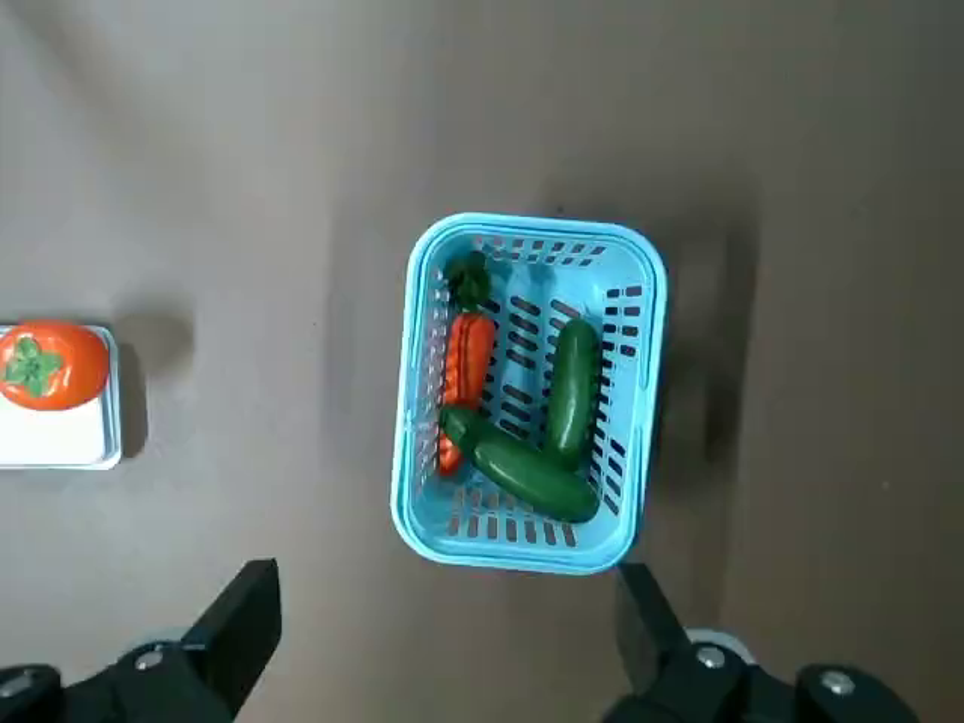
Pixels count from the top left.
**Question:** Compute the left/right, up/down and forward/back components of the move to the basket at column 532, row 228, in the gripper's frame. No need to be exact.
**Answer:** right by 0.04 m, then up by 0.12 m, then forward by 0.30 m

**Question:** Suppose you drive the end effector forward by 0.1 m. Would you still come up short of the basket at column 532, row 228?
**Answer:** yes

